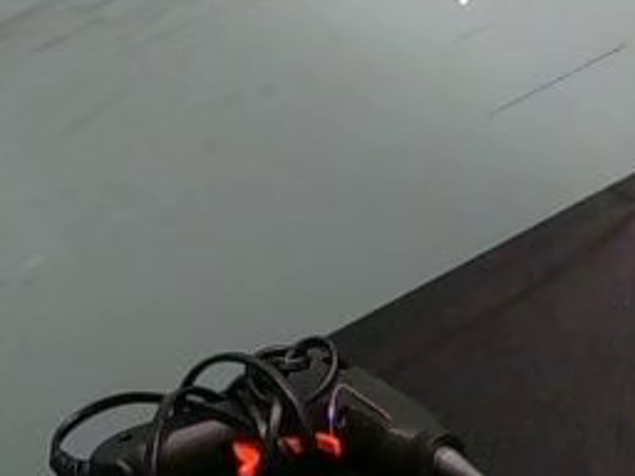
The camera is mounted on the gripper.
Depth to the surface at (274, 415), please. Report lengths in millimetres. 363 mm
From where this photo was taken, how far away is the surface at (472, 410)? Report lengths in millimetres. 373 mm
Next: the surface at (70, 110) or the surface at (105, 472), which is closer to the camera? the surface at (105, 472)
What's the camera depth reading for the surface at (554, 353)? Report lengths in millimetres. 380 mm
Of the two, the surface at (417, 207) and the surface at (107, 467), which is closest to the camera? the surface at (107, 467)
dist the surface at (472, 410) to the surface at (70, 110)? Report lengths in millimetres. 416 mm
